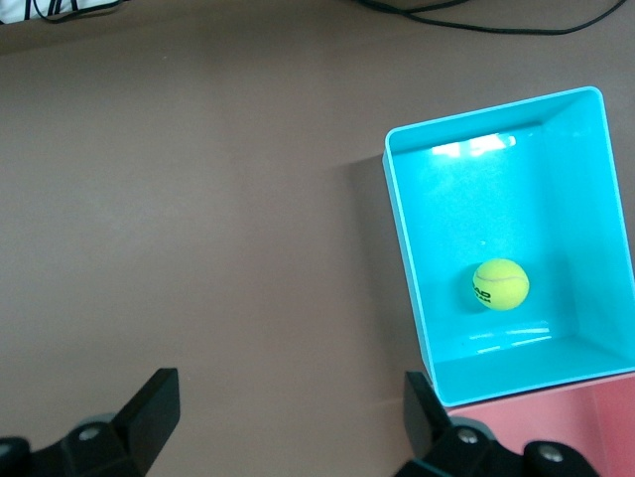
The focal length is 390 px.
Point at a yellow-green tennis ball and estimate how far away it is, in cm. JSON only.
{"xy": [501, 284], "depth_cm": 46.1}
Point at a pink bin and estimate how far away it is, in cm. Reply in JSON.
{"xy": [556, 428], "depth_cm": 52.7}
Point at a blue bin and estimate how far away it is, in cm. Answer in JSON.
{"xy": [412, 279], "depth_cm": 43.8}
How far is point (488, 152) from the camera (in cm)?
51.5
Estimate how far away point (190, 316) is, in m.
0.535
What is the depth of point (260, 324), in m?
0.533
